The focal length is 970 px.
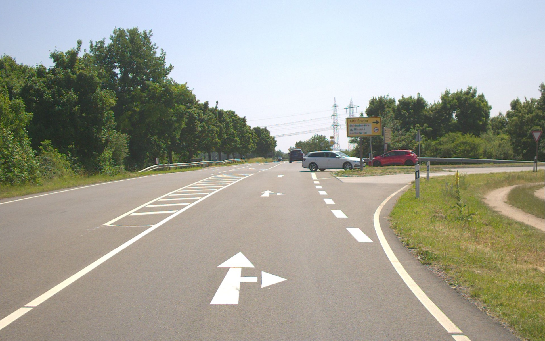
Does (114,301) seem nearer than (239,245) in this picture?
Yes

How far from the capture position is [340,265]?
12987 mm

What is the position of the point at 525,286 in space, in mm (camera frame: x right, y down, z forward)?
(2969, 1378, 11321)

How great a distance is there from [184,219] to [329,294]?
10.9 m

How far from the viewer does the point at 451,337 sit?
26.6 ft

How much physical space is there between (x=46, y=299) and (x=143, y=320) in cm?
160

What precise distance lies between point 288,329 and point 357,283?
9.47 feet

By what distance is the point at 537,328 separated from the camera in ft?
27.1

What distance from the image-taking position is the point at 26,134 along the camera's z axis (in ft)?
155

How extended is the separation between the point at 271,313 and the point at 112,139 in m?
56.7

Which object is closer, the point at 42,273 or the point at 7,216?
the point at 42,273

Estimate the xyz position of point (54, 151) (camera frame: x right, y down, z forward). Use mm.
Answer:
(-12790, -891, 57679)

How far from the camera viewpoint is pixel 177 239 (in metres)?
16.5

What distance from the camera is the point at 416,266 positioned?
12888 mm

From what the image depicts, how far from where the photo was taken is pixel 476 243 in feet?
53.1

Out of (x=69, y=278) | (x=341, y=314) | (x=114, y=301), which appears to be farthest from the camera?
(x=69, y=278)

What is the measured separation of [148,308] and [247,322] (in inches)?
47.5

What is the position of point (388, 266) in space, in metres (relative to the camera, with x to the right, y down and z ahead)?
(1.56, 1.30, 12.88)

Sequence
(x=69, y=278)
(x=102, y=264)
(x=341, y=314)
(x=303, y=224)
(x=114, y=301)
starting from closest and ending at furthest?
(x=341, y=314)
(x=114, y=301)
(x=69, y=278)
(x=102, y=264)
(x=303, y=224)

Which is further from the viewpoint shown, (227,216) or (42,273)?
(227,216)

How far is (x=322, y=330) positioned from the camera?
8370mm

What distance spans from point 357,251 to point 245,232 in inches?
147

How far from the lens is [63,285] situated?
10.8 meters
